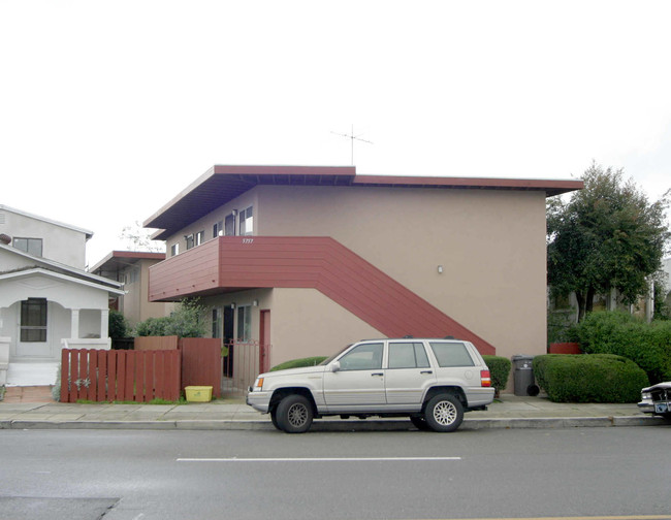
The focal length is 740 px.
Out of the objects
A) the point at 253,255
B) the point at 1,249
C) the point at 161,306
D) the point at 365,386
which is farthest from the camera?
the point at 161,306

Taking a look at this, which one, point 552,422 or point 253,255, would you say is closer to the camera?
point 552,422

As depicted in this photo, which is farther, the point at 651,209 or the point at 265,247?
the point at 651,209

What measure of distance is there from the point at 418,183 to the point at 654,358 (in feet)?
25.1

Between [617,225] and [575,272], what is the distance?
82.7 inches

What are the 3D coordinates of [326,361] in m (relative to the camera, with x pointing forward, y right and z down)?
(13.84, -0.16, 1.90)

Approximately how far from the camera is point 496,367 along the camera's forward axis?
59.2ft

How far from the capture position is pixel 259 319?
2077cm

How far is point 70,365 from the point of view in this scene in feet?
54.9

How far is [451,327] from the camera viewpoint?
66.8 ft

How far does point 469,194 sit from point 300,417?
10568mm

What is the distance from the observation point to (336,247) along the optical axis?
63.6ft

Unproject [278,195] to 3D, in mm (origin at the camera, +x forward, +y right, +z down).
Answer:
(20578, -1594, -1796)

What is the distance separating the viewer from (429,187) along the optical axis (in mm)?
21297

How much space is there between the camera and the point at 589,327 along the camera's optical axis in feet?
66.8

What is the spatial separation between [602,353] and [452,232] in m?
5.27

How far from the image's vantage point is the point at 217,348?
59.3ft

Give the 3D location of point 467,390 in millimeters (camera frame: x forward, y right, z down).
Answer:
(13320, 2371, 2352)

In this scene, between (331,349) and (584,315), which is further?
(584,315)

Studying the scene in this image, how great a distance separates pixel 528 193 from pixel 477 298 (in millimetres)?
3452

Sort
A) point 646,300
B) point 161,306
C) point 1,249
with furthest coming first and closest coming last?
point 161,306
point 646,300
point 1,249

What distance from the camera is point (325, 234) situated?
20.8m

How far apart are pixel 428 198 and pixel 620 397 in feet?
24.9
